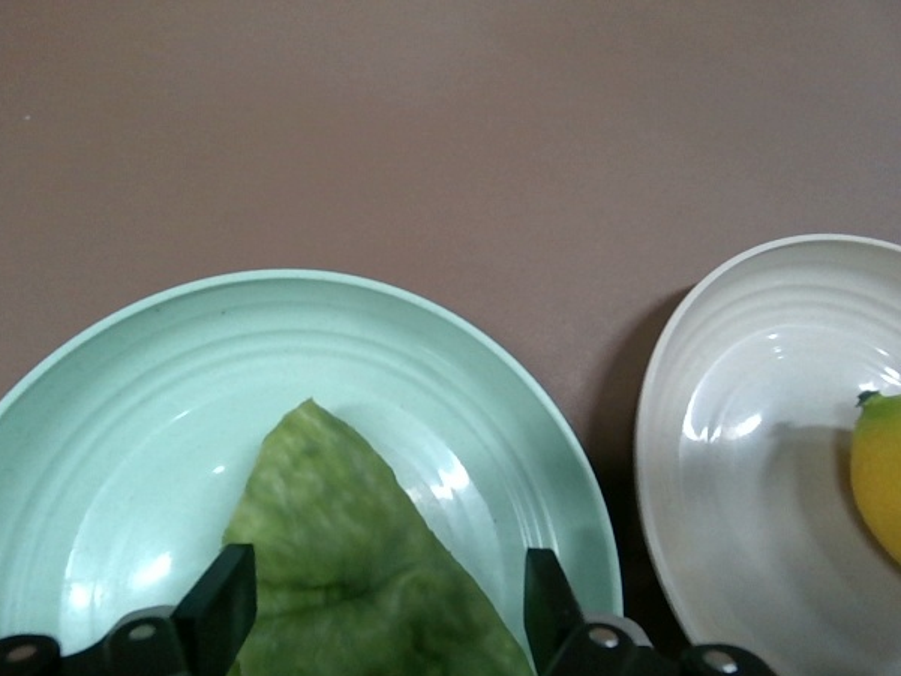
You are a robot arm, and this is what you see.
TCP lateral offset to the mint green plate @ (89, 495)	92 millimeters to the left
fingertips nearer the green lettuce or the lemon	The green lettuce
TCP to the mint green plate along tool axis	14 millimeters
